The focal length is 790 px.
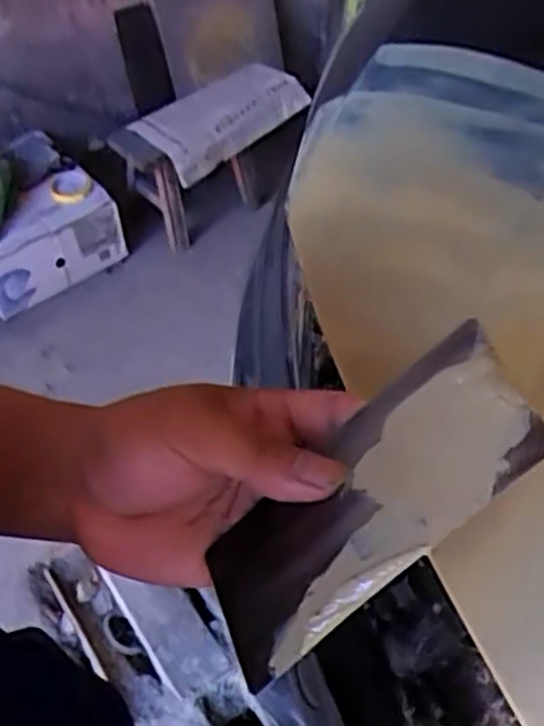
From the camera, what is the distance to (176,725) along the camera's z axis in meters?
1.216

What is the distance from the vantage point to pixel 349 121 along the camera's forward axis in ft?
1.776

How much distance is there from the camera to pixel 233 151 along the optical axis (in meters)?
1.701

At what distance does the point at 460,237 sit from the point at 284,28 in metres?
1.647

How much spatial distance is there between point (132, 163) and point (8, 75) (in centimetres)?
31.9

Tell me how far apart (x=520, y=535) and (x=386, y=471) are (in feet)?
0.390

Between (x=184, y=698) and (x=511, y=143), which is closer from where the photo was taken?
(x=511, y=143)

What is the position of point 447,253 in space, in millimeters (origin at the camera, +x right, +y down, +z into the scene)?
(100, -61, 452)

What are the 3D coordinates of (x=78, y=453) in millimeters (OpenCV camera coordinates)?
(-75, 35, 307)

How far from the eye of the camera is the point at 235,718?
50.29 inches

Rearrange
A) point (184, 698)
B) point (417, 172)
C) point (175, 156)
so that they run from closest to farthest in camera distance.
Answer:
point (417, 172)
point (184, 698)
point (175, 156)

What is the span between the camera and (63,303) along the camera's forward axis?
1792 mm

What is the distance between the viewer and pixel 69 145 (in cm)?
191.5

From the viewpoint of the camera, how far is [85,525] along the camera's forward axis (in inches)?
12.12

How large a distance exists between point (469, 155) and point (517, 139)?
0.094ft

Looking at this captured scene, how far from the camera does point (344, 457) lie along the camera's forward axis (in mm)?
292

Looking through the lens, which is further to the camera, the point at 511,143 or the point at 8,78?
the point at 8,78

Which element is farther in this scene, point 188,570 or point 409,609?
point 409,609

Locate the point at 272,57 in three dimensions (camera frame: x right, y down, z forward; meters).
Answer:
(0.002, -0.679, 1.853)

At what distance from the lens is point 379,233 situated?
1.583ft

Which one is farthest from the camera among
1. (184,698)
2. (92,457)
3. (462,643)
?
(184,698)

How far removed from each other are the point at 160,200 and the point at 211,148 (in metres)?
0.181

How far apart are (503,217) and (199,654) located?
103.9 cm
